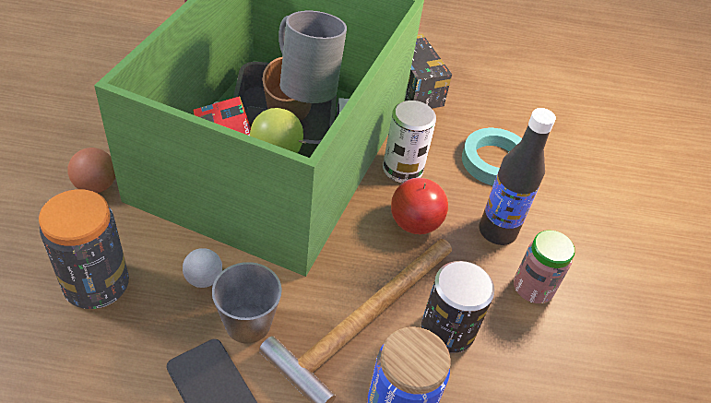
Q: What is the distance between the camera and the hammer @ (346, 331)? I need it in m.
A: 0.889
Q: Work out whether the cup @ (246, 300) or the jar @ (408, 378) is the more distant one.
A: cup
Q: Depth of the spot at (266, 15) minus depth of the can @ (458, 304)? I need it in m.
A: 0.354
Q: How far away from the viewer does the spot at (477, 309) sit? I need it in m.
A: 0.832
